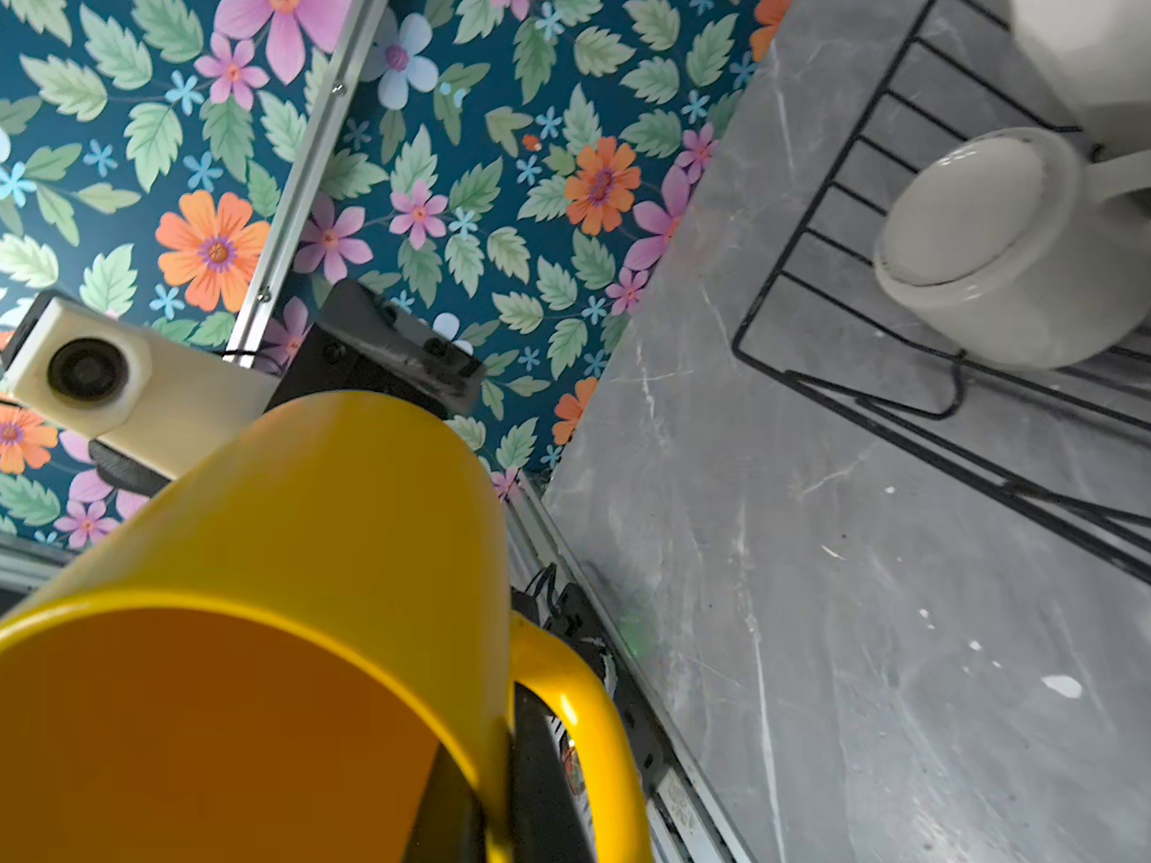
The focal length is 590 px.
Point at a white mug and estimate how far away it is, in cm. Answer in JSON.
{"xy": [1021, 253], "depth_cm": 24.4}
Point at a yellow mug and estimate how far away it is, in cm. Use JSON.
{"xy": [144, 798], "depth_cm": 10.8}
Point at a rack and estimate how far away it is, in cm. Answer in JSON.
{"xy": [1138, 447], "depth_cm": 27.2}
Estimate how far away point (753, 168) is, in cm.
58.4
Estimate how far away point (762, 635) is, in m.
0.411
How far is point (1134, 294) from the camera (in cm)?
25.7
